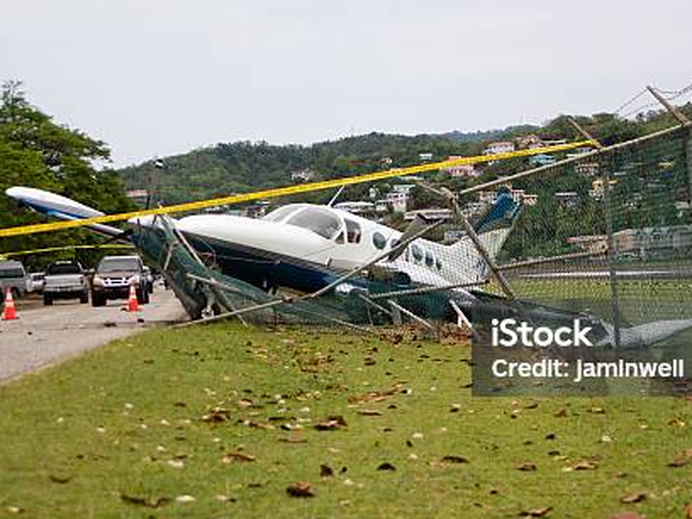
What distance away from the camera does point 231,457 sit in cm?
875

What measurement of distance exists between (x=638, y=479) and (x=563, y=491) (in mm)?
609

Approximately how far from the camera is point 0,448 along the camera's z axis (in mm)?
8199

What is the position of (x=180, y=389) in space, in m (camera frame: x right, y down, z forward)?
(-1.42, 1.12, 11.90)

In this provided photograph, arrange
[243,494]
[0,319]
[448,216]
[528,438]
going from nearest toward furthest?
[243,494]
[528,438]
[448,216]
[0,319]

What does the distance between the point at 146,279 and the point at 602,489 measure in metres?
40.3

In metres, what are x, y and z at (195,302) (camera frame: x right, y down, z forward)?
(-2.34, 0.67, 21.50)

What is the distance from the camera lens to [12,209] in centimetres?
6661

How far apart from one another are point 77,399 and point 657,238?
18.8ft

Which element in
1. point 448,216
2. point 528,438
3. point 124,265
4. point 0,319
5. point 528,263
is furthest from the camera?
point 124,265

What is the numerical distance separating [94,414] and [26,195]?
54.9 ft

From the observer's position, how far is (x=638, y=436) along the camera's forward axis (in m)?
9.86

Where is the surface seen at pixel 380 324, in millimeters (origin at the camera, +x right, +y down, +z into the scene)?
(531, 996, 21017)

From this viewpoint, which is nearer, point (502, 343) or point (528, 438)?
point (528, 438)

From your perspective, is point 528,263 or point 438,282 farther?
point 438,282

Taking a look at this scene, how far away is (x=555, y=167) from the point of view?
14296 millimetres

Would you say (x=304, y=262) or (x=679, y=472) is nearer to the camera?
(x=679, y=472)

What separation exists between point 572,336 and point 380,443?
19.8 ft

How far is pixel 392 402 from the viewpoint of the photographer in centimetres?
1194

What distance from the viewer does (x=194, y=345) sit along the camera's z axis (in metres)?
16.8

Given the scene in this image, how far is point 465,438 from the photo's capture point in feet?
32.5

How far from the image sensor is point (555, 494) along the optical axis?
785cm

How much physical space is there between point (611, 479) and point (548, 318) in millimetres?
7412
